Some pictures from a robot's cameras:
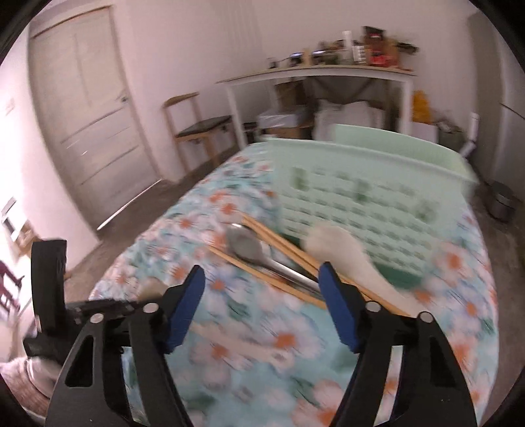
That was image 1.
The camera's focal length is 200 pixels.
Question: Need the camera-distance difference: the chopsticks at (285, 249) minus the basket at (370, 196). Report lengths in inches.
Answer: 3.0 inches

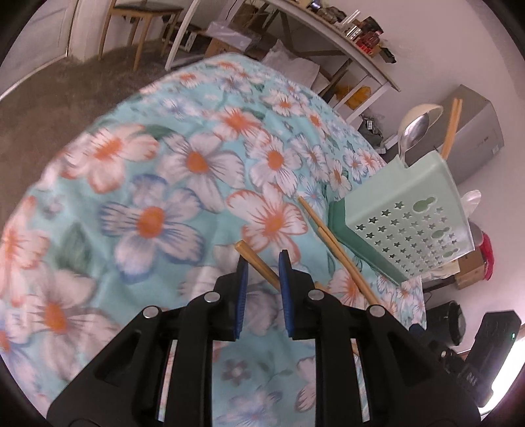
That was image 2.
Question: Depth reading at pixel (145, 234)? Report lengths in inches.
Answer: 3.9 inches

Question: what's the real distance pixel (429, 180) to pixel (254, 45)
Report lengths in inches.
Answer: 54.9 inches

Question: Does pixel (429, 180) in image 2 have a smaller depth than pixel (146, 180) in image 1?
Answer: Yes

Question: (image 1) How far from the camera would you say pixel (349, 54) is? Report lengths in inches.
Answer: 35.4 inches

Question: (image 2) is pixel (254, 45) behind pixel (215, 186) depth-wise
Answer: Yes

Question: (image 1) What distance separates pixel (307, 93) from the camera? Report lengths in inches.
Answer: 72.4 inches

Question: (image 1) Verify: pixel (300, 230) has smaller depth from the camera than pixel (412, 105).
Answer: Yes

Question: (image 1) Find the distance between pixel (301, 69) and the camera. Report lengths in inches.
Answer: 32.2 inches

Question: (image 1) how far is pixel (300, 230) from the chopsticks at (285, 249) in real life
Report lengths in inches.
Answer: 1.1 inches

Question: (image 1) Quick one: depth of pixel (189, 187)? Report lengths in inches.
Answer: 58.8 inches

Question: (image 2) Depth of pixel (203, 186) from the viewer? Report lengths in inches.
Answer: 5.3 inches

